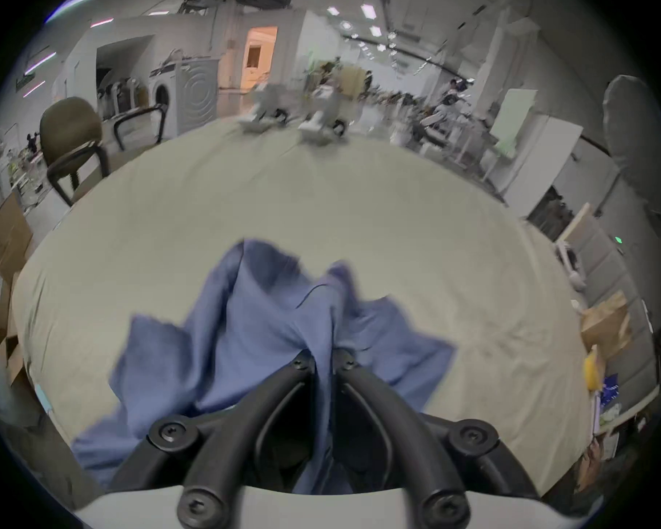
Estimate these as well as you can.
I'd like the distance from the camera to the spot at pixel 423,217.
Approximately 42.6 cm
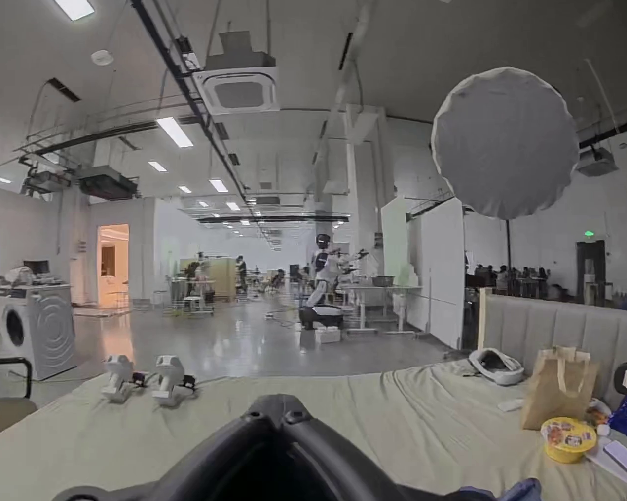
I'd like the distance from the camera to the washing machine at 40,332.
Approximately 149.4 cm
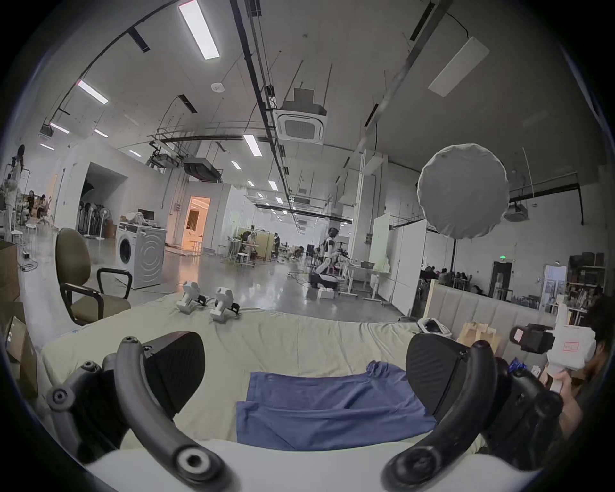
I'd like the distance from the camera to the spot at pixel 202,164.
Approximately 549.7 cm
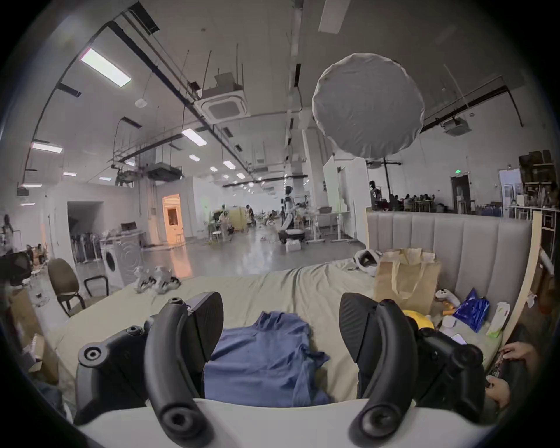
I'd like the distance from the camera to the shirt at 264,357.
Approximately 40.1 cm
